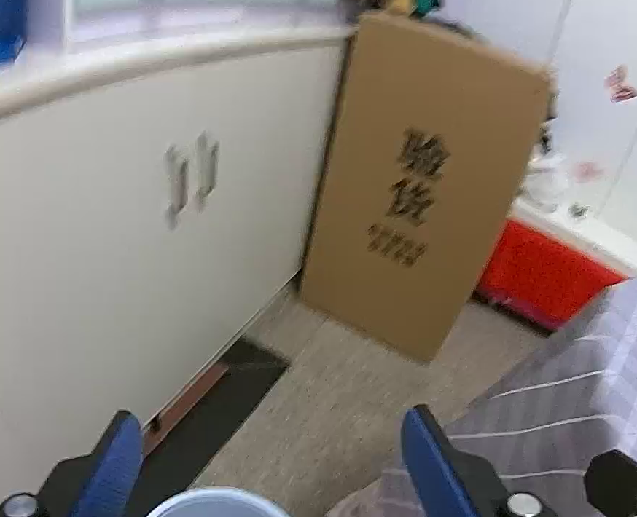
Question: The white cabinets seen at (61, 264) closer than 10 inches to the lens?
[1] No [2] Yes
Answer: [1] No

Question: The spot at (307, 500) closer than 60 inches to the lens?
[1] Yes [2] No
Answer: [1] Yes

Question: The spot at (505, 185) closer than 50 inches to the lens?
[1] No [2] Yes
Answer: [2] Yes

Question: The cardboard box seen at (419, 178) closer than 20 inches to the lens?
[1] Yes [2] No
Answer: [2] No

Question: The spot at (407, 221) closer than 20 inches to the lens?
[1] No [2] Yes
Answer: [1] No

